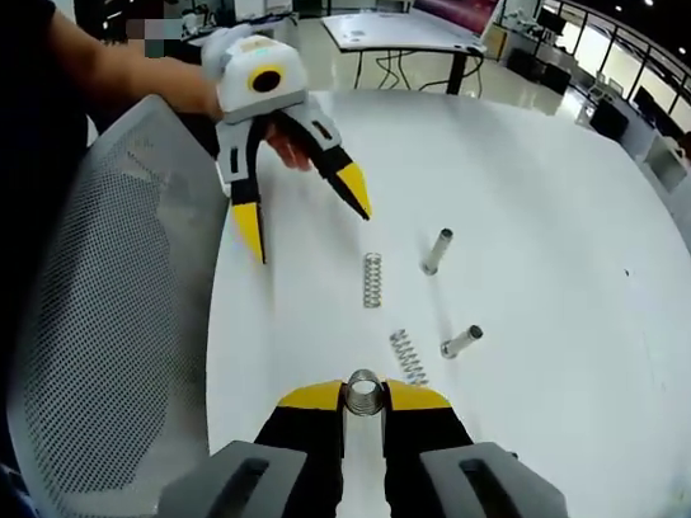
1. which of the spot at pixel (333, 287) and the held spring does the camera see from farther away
spot at pixel (333, 287)
